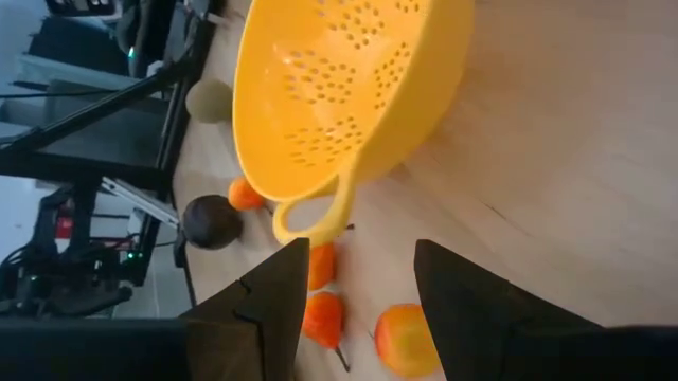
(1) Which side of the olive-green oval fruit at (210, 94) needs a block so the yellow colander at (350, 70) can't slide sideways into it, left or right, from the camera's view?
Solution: right
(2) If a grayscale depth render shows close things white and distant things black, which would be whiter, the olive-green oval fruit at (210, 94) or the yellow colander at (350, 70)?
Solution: the yellow colander
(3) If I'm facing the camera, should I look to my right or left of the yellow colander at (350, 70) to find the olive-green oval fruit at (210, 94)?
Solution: right
